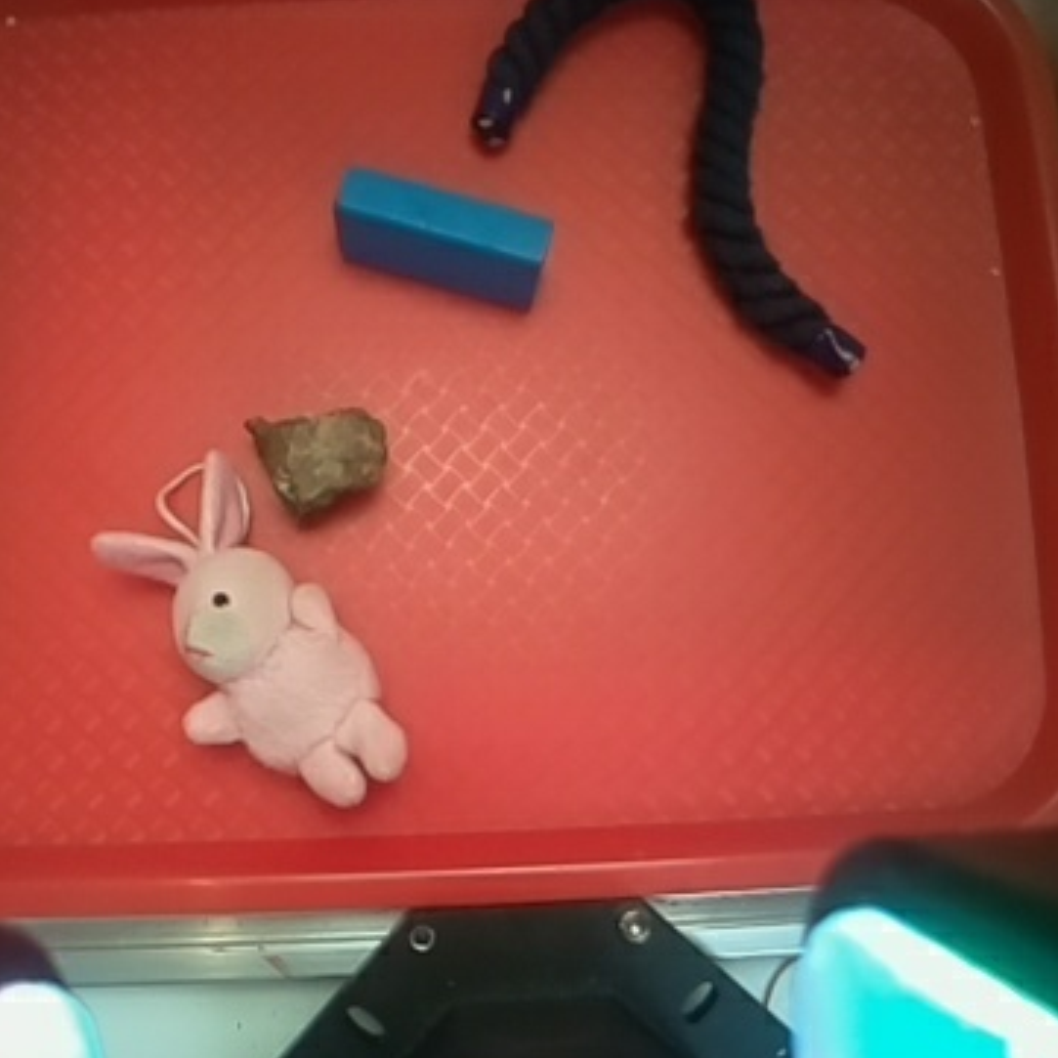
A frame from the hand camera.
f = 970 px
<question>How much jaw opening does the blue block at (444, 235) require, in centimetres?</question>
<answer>2.7 centimetres.</answer>
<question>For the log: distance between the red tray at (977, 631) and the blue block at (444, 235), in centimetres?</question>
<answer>19.5 centimetres.</answer>
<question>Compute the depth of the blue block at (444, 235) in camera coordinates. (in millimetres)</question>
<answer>263 millimetres.</answer>
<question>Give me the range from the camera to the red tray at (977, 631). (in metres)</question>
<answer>0.286 metres.</answer>
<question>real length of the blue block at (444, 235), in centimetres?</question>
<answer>5.9 centimetres.</answer>
